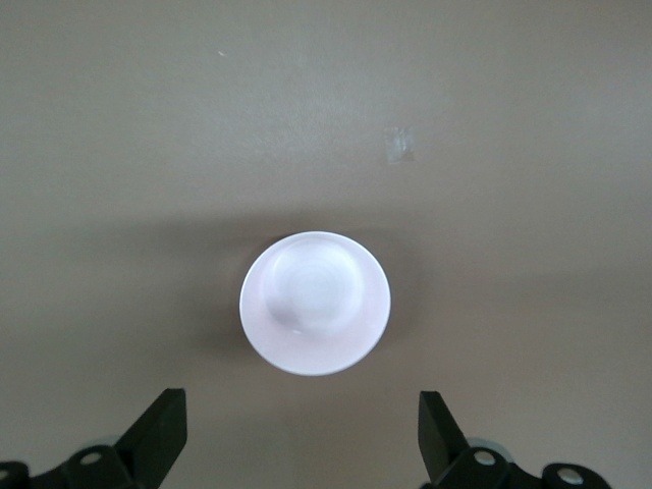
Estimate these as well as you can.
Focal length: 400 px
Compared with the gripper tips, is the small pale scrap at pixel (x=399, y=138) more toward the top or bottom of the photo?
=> Top
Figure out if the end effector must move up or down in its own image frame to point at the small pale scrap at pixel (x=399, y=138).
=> Up
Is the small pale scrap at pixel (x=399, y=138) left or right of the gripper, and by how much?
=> 2.8 in right
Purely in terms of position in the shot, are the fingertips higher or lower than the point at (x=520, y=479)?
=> Higher
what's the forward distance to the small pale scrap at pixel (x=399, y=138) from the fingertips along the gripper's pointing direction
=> 7.3 in
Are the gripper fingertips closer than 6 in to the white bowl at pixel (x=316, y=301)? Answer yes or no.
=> No
